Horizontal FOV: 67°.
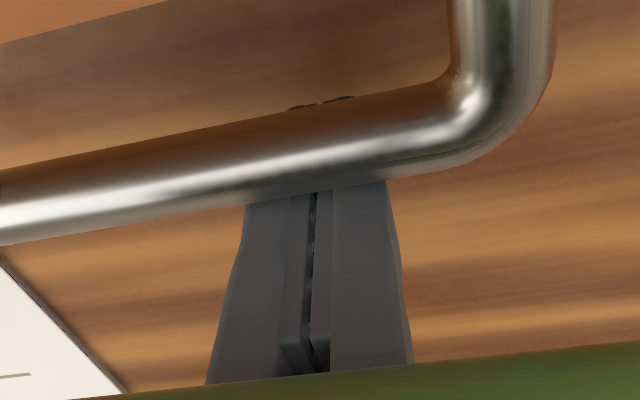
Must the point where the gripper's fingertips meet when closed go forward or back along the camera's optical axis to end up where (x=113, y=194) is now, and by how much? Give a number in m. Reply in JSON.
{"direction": "back", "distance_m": 0.053}

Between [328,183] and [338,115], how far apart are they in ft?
0.04

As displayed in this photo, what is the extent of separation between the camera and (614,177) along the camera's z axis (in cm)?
15.7

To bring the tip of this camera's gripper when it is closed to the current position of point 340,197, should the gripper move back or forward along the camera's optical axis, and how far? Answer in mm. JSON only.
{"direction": "back", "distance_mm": 54}

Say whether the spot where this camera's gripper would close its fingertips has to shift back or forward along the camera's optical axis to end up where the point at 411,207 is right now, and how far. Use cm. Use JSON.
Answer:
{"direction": "forward", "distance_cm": 2.4}

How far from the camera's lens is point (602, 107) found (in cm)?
14.1

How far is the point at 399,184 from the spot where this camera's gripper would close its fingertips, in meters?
0.04

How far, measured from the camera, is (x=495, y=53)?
0.232 feet

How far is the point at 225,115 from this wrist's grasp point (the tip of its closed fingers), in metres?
0.03

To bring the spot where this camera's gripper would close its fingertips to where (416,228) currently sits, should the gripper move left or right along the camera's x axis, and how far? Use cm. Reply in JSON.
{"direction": "right", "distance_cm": 3.1}

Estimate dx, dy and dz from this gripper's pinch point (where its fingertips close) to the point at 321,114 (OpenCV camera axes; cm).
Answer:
(-0.3, 1.4, -5.9)

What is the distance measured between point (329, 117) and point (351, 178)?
0.037 feet

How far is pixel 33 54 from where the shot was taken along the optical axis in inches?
5.36

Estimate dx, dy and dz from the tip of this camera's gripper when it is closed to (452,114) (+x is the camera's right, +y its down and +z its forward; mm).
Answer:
(18, 15, -65)

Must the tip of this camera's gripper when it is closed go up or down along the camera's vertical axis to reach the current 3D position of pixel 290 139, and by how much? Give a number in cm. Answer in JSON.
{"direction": "down", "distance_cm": 1.8}

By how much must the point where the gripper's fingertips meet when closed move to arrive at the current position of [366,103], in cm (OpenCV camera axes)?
(0.5, 1.2, -6.0)

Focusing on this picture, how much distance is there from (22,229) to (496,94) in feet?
0.30

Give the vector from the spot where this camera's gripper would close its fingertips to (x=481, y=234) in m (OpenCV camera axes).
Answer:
(0.055, 0.041, 0.031)

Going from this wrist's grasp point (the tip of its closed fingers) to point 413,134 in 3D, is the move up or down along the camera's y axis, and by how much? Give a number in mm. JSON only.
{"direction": "down", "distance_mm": 18}

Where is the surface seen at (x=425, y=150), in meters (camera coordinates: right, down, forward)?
(0.018, -0.008, 0.081)
